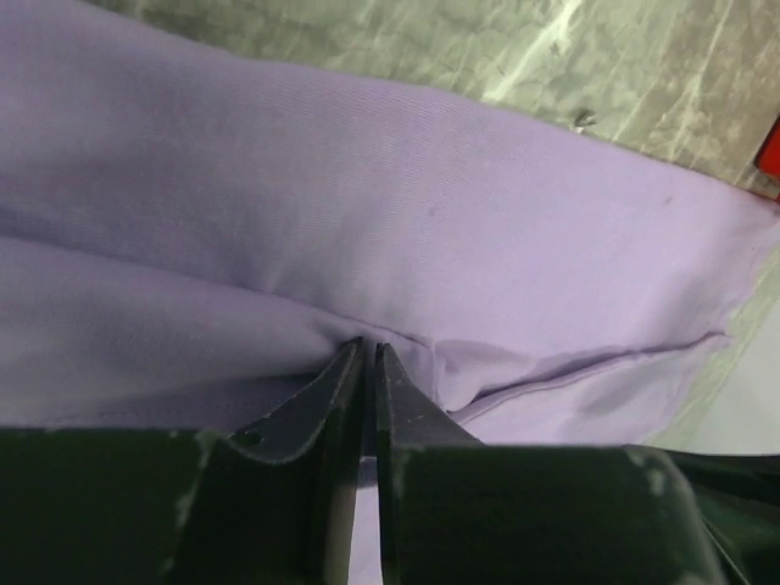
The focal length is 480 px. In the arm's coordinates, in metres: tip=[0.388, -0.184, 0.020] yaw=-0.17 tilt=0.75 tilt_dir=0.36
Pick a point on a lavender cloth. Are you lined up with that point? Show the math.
Lavender cloth: at (217, 216)
Going straight down, the gripper lands at: (362, 346)
Error right in the picture ≈ -0.037 m
Error up in the picture ≈ 0.051 m
Picture right, in the arm's axes = (cos(yaw), sin(yaw)) = (cos(-0.17), sin(-0.17)) = (0.986, -0.169)
Picture up, in the arm's axes = (-sin(yaw), cos(yaw)) = (0.169, 0.986)
Move = error right × picture right + error up × picture up = -0.037 × (0.986, -0.169) + 0.051 × (0.169, 0.986) = (-0.028, 0.057) m
Goal = tip + move = (0.388, -0.184) + (-0.028, 0.057) = (0.360, -0.127) m
Length of the move = √((-0.028)² + 0.057²) = 0.064 m
Lined up (within 0.02 m)? 0.064 ≥ 0.02, so no
